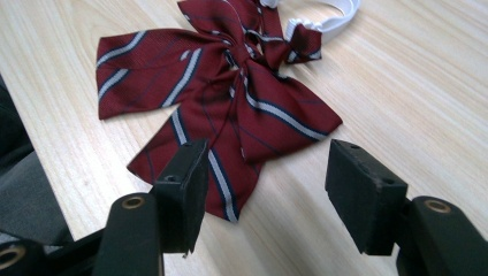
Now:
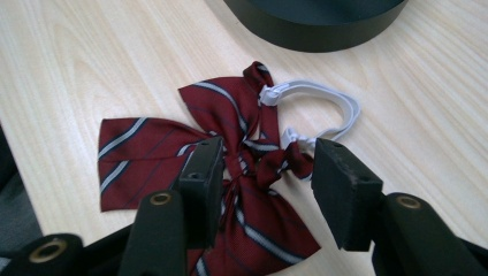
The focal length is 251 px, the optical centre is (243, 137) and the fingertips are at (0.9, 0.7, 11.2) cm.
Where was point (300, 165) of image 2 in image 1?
[307, 38]
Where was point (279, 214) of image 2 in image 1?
[292, 97]
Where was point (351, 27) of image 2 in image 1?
out of view
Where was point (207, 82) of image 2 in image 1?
out of view
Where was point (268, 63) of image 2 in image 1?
out of view
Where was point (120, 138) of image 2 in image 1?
[119, 51]
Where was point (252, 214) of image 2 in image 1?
[265, 90]
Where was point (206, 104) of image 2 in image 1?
[207, 9]
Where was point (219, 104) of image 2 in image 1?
[219, 7]
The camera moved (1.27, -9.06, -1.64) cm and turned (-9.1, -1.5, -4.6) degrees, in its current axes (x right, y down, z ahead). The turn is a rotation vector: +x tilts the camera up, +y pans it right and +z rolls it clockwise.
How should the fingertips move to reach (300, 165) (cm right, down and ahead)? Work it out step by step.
Match in image 1: (307, 38)
Lens distortion: small
Corrected for the turn = (307, 38) rotated by (9.1, 1.5, 4.6) degrees = (330, -6)
Disparity in y = -6 - 165 = -171 px
Pixels from centre = -6 - 137 = -143 px
Depth = (focal length · move down - pixels from centre · move ahead) / disparity = (251 · (-9.06) - (-143) · (-1.64)) / (-171) = (-2274.06 - 234.52) / (-171) = -2508.58 / (-171) = 14.7 cm
Right of the camera = (x - centre x) · depth / focal length = (300 - 243) · 14.7 / 251 = 3.3 cm
Down from the camera = (y - centre y) · depth / focal length = (165 - 137) · 14.7 / 251 = 1.6 cm
Offset = (right, down, depth) - fingertips = (3.3, 1.6, 14.7) - (0.9, 0.7, 11.2) = (2.4, 0.9, 3.5) cm
Is that point where the fingertips would close? no
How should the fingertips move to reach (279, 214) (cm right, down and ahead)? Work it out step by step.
Match in image 1: (292, 97)
Lens distortion: small
Corrected for the turn = (292, 97) rotated by (9.1, 1.5, 4.6) degrees = (306, 59)
Disparity in y = 59 - 214 = -155 px
Pixels from centre = 59 - 137 = -78 px
Depth = (focal length · move down - pixels from centre · move ahead) / disparity = (251 · (-9.06) - (-78) · (-1.64)) / (-155) = (-2274.06 - 127.92) / (-155) = -2401.98 / (-155) = 15.5 cm
Right of the camera = (x - centre x) · depth / focal length = (279 - 243) · 15.5 / 251 = 2.2 cm
Down from the camera = (y - centre y) · depth / focal length = (214 - 137) · 15.5 / 251 = 4.8 cm
Offset = (right, down, depth) - fingertips = (2.2, 4.8, 15.5) - (0.9, 0.7, 11.2) = (1.3, 4.1, 4.3) cm
Is that point where the fingertips would close? no
